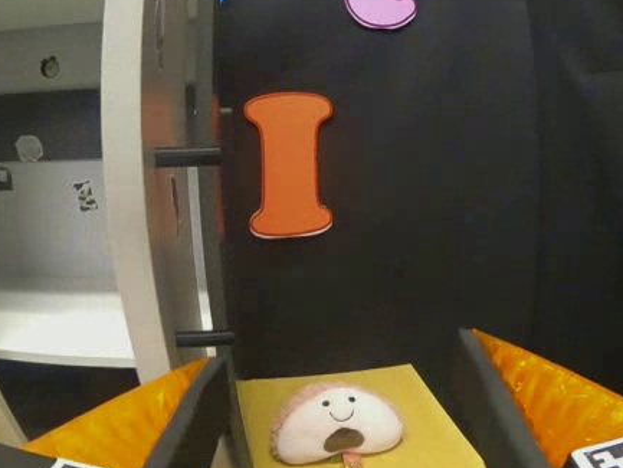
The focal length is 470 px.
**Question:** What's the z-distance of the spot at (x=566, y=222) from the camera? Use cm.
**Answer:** About 90.4 centimetres.

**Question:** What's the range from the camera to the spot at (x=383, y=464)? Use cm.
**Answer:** About 64.8 centimetres.

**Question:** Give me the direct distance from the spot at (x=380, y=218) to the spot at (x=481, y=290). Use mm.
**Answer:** About 301 millimetres.

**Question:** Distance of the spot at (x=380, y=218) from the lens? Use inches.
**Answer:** About 35.7 inches.

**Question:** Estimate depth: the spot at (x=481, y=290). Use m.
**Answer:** About 0.961 metres.

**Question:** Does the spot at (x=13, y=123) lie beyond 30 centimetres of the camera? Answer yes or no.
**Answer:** Yes.

